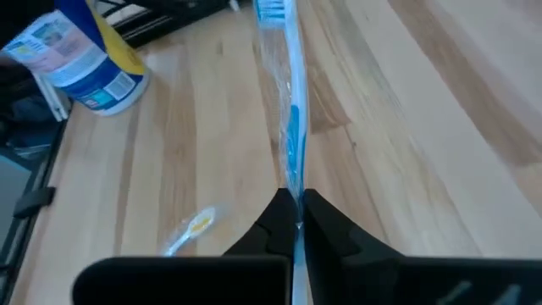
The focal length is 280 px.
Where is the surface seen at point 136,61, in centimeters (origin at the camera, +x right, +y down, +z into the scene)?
(-19.4, -13.3, 39.4)

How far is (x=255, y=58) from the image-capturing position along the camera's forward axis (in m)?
0.358

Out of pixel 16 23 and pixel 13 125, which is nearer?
pixel 16 23

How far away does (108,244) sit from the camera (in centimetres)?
29.3

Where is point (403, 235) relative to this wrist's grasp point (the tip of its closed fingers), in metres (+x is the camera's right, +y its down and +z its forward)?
(0.089, 0.043, 0.096)

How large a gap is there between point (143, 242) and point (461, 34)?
15.14 inches

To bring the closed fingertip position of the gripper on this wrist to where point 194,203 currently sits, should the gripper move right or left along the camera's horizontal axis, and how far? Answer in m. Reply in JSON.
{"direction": "left", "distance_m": 0.089}

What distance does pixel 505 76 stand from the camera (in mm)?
238

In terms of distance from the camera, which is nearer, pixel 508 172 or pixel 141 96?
pixel 508 172

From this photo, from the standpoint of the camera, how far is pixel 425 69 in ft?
0.879

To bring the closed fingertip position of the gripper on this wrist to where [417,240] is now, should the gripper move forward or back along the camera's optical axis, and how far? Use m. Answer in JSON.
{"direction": "forward", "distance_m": 0.091}

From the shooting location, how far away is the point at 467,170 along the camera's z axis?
21.2 centimetres

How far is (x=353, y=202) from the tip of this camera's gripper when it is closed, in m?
0.135

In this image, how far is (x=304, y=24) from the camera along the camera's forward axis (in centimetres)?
35.8

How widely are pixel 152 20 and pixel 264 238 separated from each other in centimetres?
50.5

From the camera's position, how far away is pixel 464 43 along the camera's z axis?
0.875 feet

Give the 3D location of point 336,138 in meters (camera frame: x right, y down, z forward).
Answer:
(0.063, -0.014, 0.264)

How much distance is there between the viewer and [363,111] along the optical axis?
26.8 centimetres

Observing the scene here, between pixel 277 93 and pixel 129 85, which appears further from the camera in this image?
pixel 129 85

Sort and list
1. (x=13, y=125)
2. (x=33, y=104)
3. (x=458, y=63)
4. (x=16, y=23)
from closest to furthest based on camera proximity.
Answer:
(x=458, y=63) → (x=16, y=23) → (x=33, y=104) → (x=13, y=125)

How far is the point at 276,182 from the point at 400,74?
16.5 cm

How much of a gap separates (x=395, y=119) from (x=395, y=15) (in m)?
0.145

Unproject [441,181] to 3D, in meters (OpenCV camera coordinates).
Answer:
(0.134, 0.022, 0.214)

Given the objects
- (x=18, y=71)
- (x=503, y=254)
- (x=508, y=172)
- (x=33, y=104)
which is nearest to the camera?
(x=503, y=254)

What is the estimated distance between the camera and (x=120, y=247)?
0.286 metres

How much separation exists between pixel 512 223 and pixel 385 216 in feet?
0.265

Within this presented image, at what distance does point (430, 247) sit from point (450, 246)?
0.52 inches
